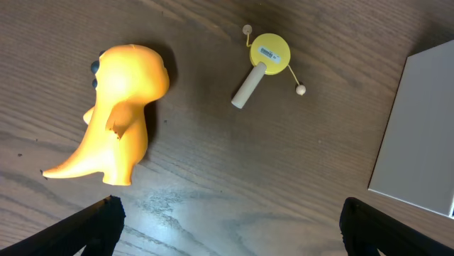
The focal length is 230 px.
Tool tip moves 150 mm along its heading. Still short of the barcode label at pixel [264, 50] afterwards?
Yes.

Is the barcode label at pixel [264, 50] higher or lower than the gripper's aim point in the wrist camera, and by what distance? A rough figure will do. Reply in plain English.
You need 34 mm up.

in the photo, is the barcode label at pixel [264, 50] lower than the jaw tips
No.

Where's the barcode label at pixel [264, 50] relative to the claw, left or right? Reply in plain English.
right

